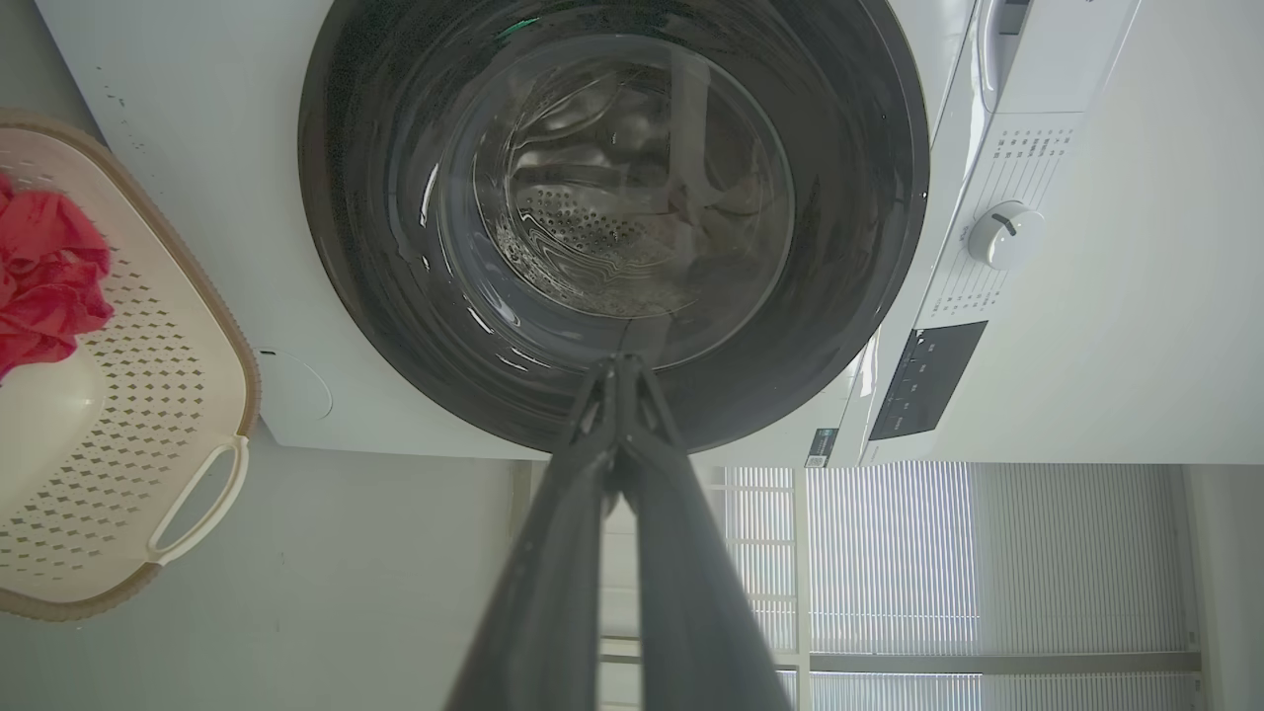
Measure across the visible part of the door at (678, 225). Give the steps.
Actual size ≈ 50.0 cm
Opposite edges: (309, 225), (920, 225)
Apparent size = 920 − 309 = 611 px
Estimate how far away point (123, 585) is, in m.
0.324
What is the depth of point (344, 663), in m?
0.807
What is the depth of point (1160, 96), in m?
0.361
